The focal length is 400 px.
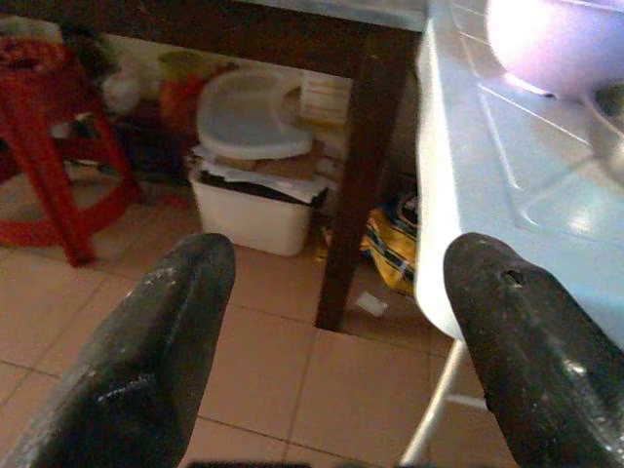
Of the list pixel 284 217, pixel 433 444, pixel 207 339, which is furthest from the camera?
pixel 284 217

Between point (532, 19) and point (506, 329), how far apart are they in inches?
10.35

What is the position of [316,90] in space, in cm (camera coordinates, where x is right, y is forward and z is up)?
(0.2, 96.8, 35.6)

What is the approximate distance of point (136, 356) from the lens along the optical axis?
0.194 feet

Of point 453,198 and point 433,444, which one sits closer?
point 453,198

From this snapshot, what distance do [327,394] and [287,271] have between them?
0.326 m

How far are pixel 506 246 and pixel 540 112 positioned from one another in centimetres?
22.6

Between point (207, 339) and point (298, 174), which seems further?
point (298, 174)

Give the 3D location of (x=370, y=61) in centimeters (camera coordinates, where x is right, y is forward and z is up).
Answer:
(6.9, 50.4, 22.2)

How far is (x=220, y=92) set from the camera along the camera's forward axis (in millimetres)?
1063

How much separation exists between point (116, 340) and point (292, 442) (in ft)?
2.606

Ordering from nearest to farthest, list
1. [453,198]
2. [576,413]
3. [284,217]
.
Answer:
[576,413] → [453,198] → [284,217]

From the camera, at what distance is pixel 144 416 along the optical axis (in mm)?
60

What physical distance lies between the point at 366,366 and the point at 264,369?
0.221 metres

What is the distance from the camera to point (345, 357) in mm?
883

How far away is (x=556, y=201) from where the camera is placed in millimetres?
188

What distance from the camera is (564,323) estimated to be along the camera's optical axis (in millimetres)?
65

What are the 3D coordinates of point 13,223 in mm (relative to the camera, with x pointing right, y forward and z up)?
(-702, 912, 28)

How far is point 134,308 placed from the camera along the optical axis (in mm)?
67

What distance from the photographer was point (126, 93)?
106.1 cm

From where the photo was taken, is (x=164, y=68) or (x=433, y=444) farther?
(x=164, y=68)

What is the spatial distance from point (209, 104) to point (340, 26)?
62.5 cm

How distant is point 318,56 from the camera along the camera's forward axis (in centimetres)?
51.5
